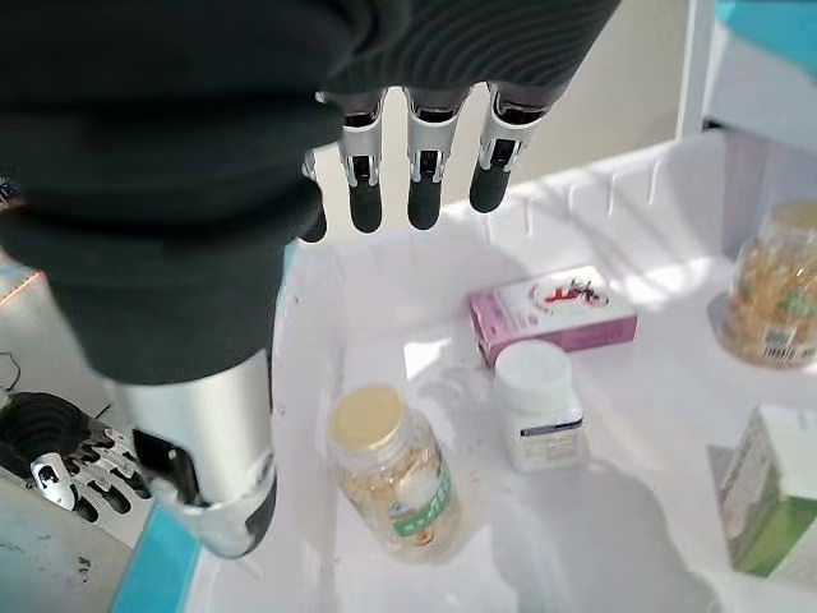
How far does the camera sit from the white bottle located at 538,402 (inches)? ~7.7 in.
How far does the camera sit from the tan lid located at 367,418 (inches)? ~7.0 in.
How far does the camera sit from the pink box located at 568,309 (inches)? ~11.6 in.
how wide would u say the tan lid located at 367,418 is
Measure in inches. ~1.4 in.
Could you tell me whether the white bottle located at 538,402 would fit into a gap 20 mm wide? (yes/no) No.
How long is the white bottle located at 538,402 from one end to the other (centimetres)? ~7.3 cm.
